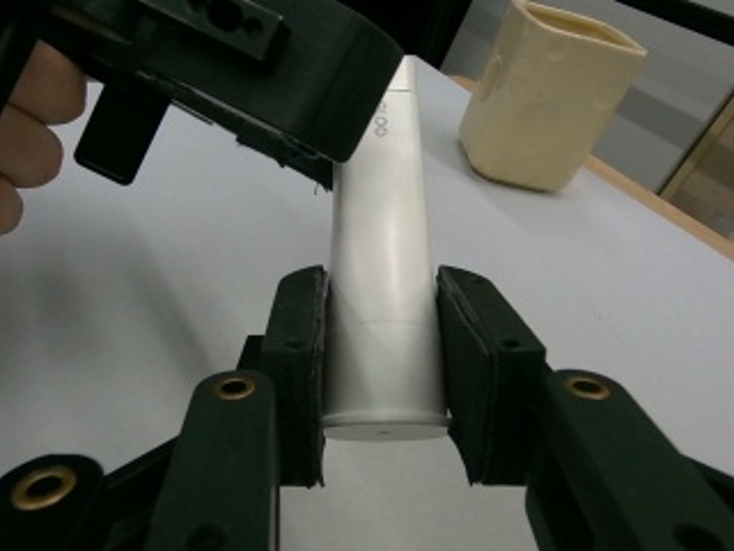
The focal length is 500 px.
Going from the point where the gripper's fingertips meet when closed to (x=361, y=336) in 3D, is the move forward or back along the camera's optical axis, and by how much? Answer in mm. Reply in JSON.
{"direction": "back", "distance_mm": 31}

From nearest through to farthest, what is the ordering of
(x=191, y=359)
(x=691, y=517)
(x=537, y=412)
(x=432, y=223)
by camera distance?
(x=691, y=517)
(x=537, y=412)
(x=191, y=359)
(x=432, y=223)

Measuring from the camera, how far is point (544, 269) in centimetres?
30.9

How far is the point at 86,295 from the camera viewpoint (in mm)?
200

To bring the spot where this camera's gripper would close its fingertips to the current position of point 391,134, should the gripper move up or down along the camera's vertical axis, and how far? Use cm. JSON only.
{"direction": "up", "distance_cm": 3.7}

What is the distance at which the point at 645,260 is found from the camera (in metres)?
0.350

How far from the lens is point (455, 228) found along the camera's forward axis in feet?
1.040

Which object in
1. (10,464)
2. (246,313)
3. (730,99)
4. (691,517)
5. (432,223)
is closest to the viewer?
(691,517)

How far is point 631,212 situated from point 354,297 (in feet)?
1.266

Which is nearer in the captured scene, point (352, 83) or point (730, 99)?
point (352, 83)

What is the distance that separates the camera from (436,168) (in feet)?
1.226

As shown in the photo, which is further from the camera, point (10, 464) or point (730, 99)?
point (730, 99)

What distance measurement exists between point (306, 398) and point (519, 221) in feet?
1.002

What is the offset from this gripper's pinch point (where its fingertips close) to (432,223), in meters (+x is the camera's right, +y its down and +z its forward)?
(0.038, -0.041, 0.202)

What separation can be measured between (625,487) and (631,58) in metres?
0.341

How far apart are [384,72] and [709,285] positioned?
34.6 cm

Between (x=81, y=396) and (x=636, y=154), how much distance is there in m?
1.523

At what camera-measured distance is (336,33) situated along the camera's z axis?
0.074m

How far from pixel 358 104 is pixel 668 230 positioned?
0.383 m

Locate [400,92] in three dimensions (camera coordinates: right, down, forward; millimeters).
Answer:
(7, -39, 107)

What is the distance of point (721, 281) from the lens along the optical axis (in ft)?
1.166

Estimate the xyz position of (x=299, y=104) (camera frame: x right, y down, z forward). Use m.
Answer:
(-0.010, -0.026, 0.074)

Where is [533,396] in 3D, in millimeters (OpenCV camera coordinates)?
(22, 16, 69)

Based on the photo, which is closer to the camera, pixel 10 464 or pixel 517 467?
pixel 517 467

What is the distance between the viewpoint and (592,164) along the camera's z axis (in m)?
0.499

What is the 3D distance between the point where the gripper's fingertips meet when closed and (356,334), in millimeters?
31

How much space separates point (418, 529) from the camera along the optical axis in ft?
0.545
